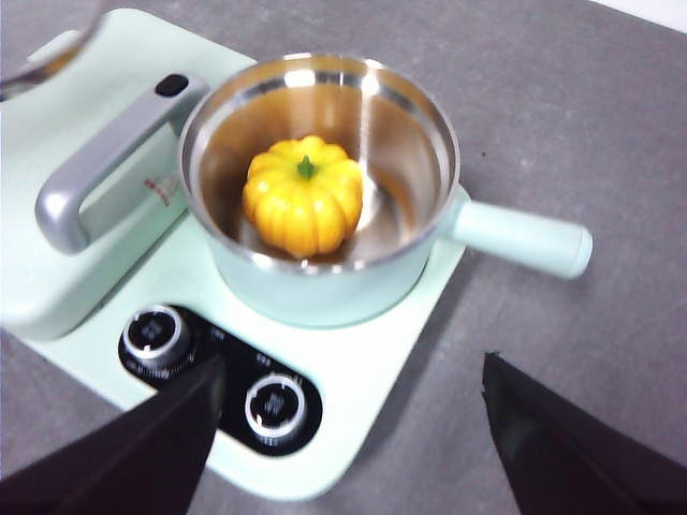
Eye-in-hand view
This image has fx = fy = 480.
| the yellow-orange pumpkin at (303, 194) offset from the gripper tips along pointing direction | 0.182 metres. |
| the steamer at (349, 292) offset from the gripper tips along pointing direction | 0.133 metres. |
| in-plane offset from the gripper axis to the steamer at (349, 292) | Left by 0.002 metres, down by 0.041 metres. |
